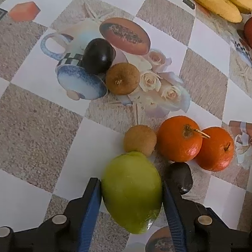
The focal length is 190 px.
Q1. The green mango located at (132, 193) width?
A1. ~0.038 meters

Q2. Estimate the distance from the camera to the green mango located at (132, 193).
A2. ~0.106 meters

